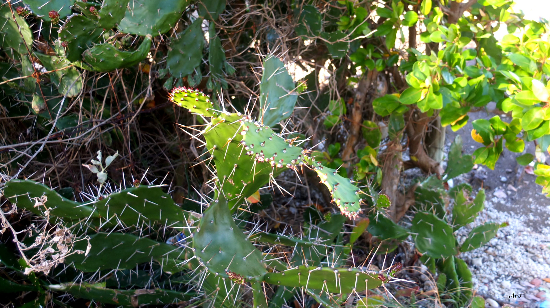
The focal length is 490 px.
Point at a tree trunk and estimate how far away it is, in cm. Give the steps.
Pixel: (358, 115)
Endpoints: (345, 165), (369, 71)
Apparent size = √((369 − 345)² + (165 − 71)²) = 97 px
Actual size ≈ 21.5 cm
Distance = focal length × actual size / apparent size = 490 × 21.5 / 97 = 108.6 cm
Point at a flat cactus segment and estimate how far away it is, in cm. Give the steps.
Pixel: (121, 294)
Endpoints: (47, 286), (195, 295)
Apparent size = √((195 − 47)² + (295 − 286)²) = 148 px
Actual size ≈ 24.6 cm
Distance = focal length × actual size / apparent size = 490 × 24.6 / 148 = 81.4 cm
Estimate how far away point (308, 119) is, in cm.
104.8
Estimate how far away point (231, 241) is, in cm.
66.6
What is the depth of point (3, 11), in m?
0.77
